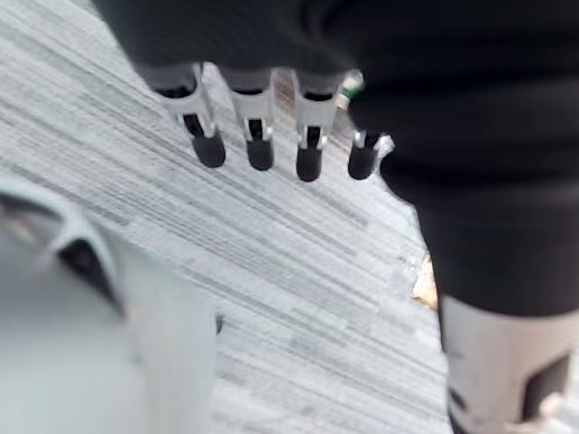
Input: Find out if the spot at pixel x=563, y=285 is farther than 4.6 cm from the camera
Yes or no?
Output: Yes.
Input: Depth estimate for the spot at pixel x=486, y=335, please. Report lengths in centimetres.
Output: 8.2 cm.
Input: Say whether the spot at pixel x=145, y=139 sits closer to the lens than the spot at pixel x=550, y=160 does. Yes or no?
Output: No.
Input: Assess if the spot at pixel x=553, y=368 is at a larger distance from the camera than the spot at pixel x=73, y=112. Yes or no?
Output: No.
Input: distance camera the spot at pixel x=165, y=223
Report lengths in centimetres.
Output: 52.9 cm.
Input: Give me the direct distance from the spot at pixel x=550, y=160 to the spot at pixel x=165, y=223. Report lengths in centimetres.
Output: 52.6 cm.
